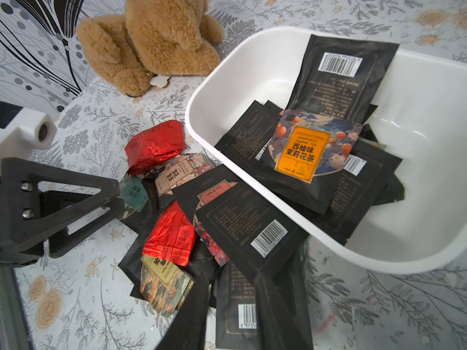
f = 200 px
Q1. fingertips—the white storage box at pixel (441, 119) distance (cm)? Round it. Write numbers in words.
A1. Twenty-two centimetres

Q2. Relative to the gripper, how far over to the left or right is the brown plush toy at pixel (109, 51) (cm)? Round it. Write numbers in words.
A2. Left: nineteen centimetres

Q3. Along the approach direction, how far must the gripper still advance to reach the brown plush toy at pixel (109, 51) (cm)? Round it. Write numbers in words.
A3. Twenty-eight centimetres

